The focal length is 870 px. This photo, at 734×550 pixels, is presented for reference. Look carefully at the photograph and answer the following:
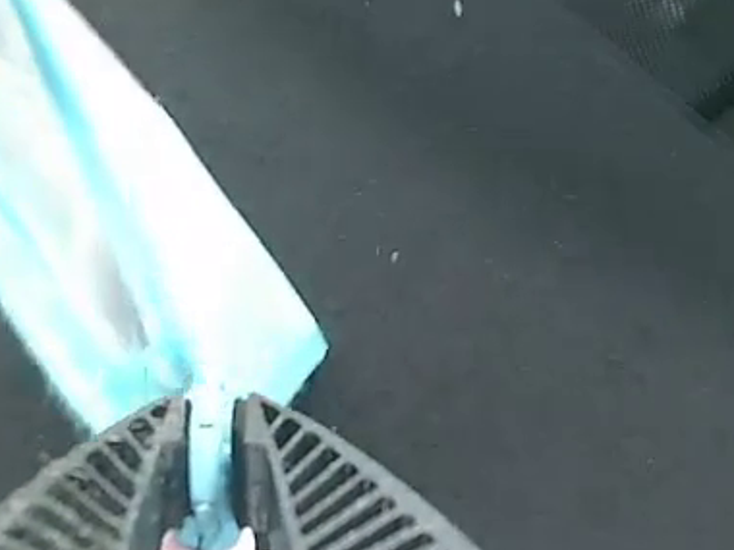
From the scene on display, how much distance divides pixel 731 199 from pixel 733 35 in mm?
112

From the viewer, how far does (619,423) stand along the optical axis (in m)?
0.38

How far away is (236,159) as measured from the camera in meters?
0.38

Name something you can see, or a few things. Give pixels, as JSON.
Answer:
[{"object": "pouch", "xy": [112, 253]}]

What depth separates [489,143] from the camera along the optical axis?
0.43 meters

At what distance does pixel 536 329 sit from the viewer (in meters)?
0.39

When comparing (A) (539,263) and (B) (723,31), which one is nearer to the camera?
(A) (539,263)

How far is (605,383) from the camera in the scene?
1.257ft

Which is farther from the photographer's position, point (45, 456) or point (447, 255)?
point (447, 255)

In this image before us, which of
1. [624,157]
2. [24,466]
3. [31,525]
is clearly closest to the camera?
[31,525]

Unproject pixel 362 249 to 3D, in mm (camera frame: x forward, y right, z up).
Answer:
(378, -2, 11)

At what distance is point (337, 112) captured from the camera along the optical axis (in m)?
0.41

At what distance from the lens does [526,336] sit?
1.254 feet

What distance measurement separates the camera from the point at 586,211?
428 millimetres

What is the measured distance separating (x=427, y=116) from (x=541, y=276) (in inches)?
3.73

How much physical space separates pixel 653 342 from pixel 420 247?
110mm

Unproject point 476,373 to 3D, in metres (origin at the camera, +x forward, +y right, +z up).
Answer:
(0.365, 0.044, -0.040)

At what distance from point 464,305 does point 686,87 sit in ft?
0.88
